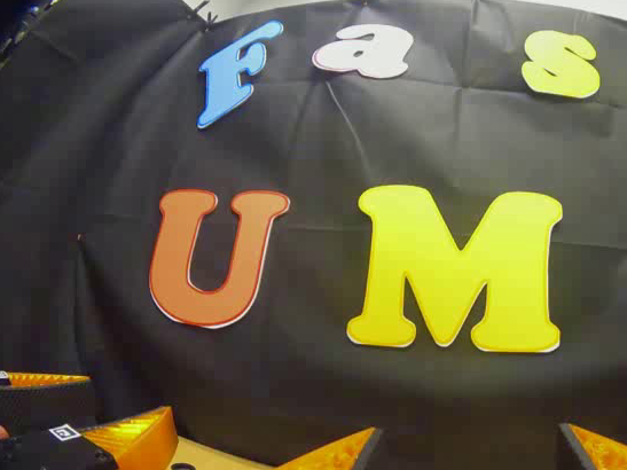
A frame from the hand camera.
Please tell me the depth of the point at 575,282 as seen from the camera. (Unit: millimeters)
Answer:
471 millimeters
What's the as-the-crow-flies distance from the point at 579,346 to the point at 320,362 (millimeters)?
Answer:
433 millimeters
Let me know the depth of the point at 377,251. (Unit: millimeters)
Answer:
603 millimeters
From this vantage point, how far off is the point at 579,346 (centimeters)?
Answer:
44 centimeters
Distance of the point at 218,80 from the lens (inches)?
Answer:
32 inches
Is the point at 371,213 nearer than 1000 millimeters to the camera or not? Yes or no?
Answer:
yes
